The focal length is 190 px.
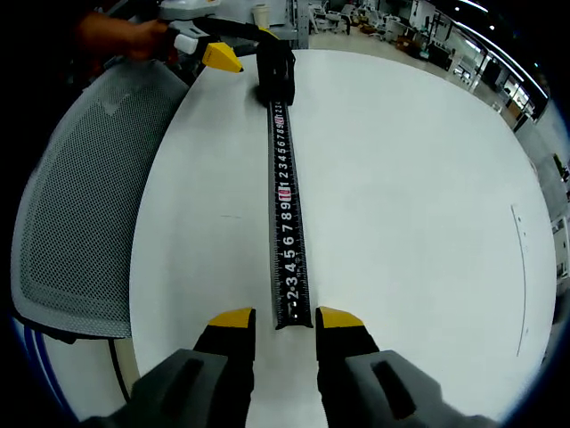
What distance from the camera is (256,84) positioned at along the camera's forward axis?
0.812ft

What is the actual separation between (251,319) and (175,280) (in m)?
0.100

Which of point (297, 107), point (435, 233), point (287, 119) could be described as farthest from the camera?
point (297, 107)

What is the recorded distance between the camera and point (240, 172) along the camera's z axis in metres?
0.180

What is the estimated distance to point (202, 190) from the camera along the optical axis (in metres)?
0.175

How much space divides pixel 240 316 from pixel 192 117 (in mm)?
274

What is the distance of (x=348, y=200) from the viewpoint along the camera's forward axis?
0.164 meters

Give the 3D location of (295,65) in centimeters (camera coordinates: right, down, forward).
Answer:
(1.5, -29.9, 27.3)

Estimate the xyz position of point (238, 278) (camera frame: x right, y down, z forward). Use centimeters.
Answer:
(-4.0, 4.7, 14.4)

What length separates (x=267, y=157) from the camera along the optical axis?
0.186m

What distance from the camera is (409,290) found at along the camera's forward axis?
0.132 m

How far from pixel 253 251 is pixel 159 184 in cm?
14.5

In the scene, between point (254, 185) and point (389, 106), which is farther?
point (389, 106)

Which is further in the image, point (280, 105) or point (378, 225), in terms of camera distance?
point (280, 105)

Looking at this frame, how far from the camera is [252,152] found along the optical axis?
18.9 centimetres

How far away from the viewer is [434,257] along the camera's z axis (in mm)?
139

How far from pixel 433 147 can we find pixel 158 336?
0.393 meters

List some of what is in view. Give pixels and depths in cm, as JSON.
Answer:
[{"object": "blade", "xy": [285, 178], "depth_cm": 16.2}]
